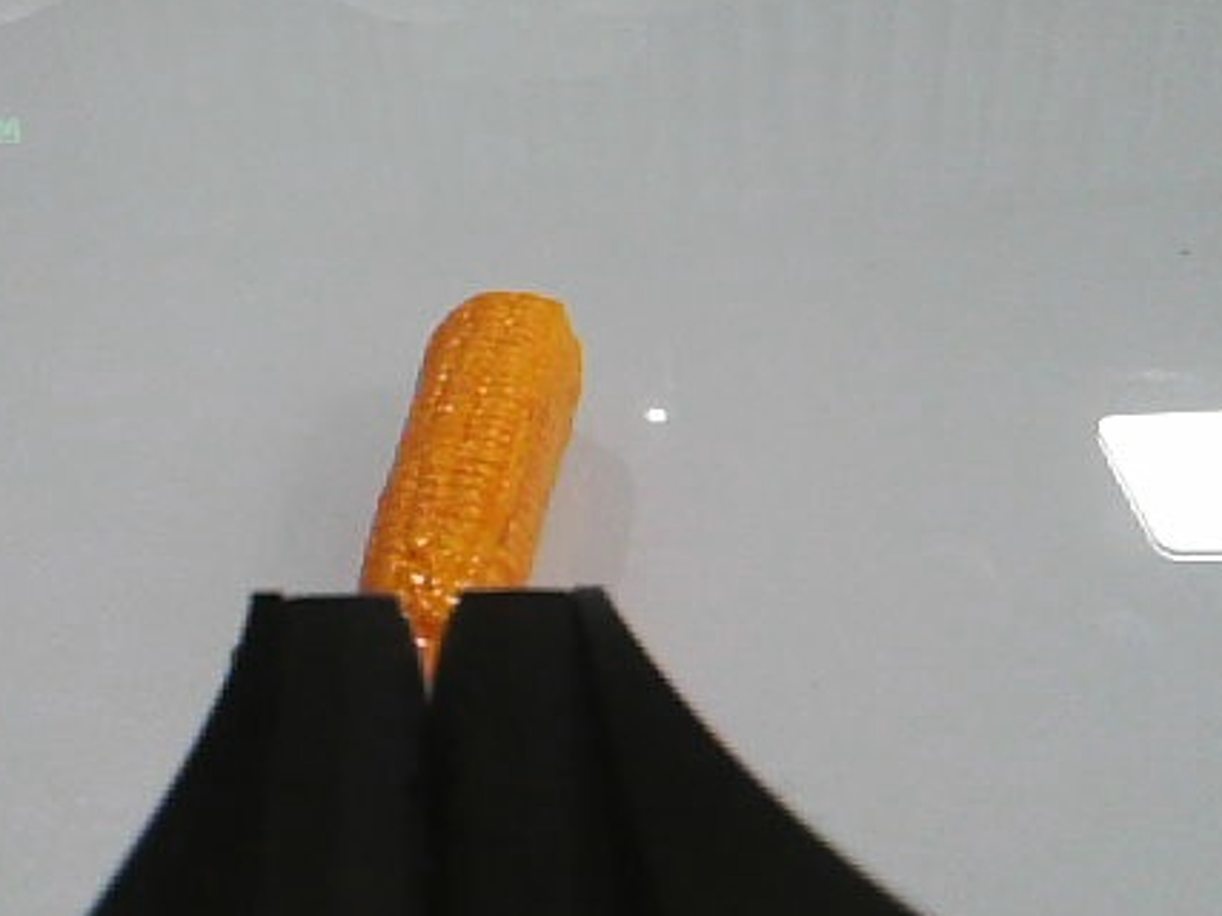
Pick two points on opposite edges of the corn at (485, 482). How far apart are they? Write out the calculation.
Real size ≈ 4.0 cm
Edge pixels: (396, 456), (547, 500)
Size in pixels = √((547 - 396)² + (500 - 456)²) = 157 px
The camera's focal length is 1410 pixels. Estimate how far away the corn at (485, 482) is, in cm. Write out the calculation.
Depth = focal length × real size / size in pixels = 1410 × 4.0 / 157 = 35.9 cm
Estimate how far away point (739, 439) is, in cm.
40.9
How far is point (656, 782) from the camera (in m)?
0.088
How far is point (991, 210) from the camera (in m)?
0.510
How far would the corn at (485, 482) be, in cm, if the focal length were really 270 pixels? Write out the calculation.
Depth = focal length × real size / size in pixels = 270 × 4.0 / 157 = 6.9 cm
